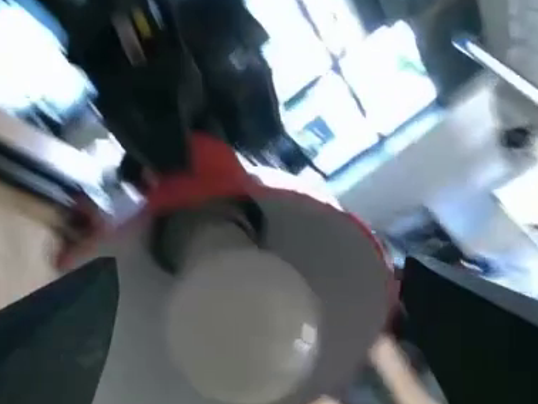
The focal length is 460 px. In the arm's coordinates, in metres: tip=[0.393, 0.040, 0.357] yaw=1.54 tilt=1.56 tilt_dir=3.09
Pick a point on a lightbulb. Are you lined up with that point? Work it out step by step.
Lightbulb: at (242, 307)
Where the gripper would land if lowered vertically: below the image
Gap right in the image ≈ 0.035 m
Gap up in the image ≈ 0.055 m
Image right, in the arm's axes = (cos(yaw), sin(yaw)) = (cos(1.54), sin(1.54)) = (0.031, 1.000)
Image up, in the arm's axes = (-sin(yaw), cos(yaw)) = (-1.000, 0.031)
Move = gap right · image right + gap up · image up = 0.035 · (0.031, 1.000) + 0.055 · (-1.000, 0.031) = (-0.054, 0.037) m
Target = tip + move = (0.393, 0.040) + (-0.054, 0.037) = (0.339, 0.077) m
Length of the move = √((-0.054)² + 0.037²) = 0.065 m
Lined up (within 0.02 m)? 0.065 ≥ 0.02, so no
